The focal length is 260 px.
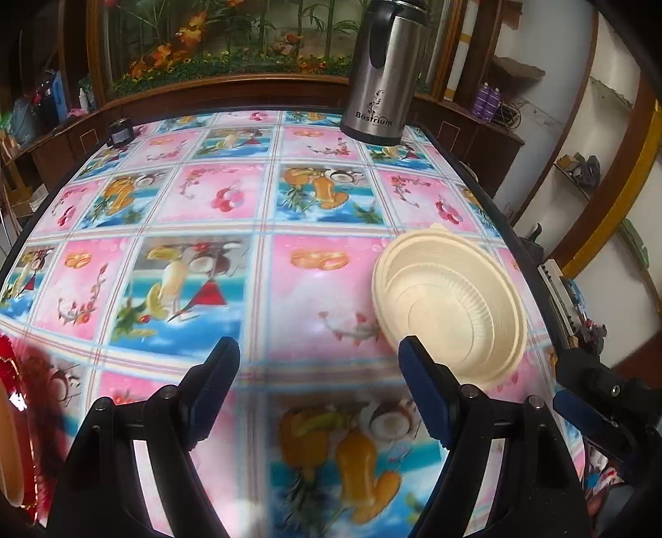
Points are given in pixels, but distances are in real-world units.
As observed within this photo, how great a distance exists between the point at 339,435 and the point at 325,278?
0.436ft

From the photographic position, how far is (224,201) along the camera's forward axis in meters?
0.28

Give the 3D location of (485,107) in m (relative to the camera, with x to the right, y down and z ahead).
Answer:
(0.878, -0.860, 0.914)

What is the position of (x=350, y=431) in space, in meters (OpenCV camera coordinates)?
(0.022, 0.110, 0.150)

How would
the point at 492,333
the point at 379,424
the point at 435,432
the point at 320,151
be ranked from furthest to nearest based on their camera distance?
the point at 320,151 → the point at 492,333 → the point at 379,424 → the point at 435,432

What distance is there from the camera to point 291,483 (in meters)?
0.12

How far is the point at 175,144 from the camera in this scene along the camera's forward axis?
376mm

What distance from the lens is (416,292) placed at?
22.8 cm

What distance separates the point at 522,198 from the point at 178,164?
165.6cm

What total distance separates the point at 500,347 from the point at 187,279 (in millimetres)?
282

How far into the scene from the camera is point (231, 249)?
236 mm

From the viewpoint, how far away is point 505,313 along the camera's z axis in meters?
0.18

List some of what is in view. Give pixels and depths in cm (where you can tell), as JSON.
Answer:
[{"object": "red plate", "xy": [12, 397]}, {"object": "small dark jar", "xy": [121, 132], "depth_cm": 35.7}, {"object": "desk", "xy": [215, 194], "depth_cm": 28.6}, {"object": "cream bowl", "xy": [451, 306], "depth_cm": 22.2}, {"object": "steel flask", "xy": [382, 74], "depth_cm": 32.1}]

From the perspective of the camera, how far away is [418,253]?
0.22 m

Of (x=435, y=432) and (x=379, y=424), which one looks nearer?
(x=435, y=432)

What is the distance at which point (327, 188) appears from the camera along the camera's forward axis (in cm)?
31.3

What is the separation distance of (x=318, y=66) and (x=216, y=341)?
126.4cm

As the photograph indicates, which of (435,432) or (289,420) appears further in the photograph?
(289,420)
